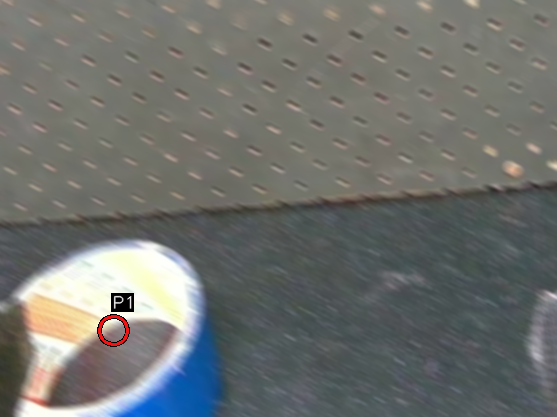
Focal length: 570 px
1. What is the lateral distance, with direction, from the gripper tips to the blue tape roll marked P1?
left: 8.7 centimeters
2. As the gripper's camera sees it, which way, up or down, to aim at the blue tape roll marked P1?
down
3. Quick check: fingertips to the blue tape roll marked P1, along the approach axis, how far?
12.8 centimeters
